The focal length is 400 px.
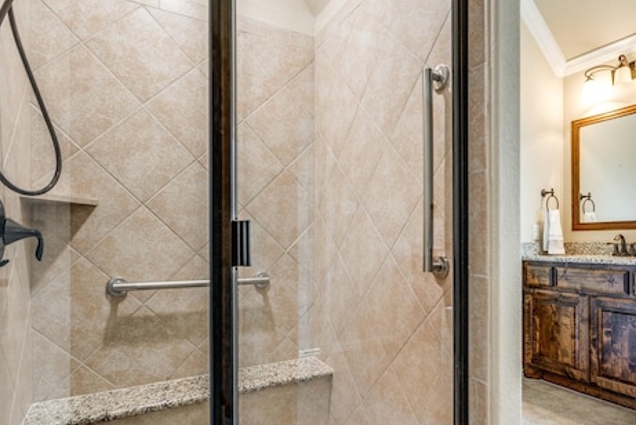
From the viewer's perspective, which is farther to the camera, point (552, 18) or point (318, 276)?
point (552, 18)

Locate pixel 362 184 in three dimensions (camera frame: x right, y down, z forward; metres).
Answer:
(0.16, -0.10, 1.42)

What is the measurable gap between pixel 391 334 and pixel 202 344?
65 centimetres

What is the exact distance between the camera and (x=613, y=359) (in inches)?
88.4

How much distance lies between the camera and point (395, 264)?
1285 millimetres

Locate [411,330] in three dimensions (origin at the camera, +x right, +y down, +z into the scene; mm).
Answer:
(296, 371, 1219)

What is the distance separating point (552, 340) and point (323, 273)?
2.12 meters

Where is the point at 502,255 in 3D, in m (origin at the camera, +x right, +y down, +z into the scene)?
(0.47, 0.11, 0.97)

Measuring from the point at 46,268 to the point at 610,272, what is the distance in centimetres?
281

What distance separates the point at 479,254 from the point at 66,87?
136 centimetres

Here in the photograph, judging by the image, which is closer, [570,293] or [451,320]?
[451,320]

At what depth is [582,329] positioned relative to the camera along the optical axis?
7.95ft

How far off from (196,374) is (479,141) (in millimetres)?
1194

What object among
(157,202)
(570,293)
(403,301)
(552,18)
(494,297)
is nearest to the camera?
(494,297)

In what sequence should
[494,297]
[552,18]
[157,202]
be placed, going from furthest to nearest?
[552,18]
[157,202]
[494,297]

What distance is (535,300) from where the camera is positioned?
2.75 meters

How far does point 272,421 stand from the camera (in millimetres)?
1305

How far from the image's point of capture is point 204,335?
1.40 m

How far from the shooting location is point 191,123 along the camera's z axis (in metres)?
1.50

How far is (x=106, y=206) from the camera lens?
1432 millimetres

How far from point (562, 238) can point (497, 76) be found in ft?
8.57

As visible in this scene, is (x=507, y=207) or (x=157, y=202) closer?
(x=507, y=207)

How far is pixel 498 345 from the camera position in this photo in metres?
0.95
